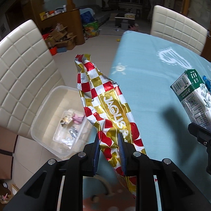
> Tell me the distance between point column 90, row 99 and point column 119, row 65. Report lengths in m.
around 0.170 meters
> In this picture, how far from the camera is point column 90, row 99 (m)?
around 0.130 meters
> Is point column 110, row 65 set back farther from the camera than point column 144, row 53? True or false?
true
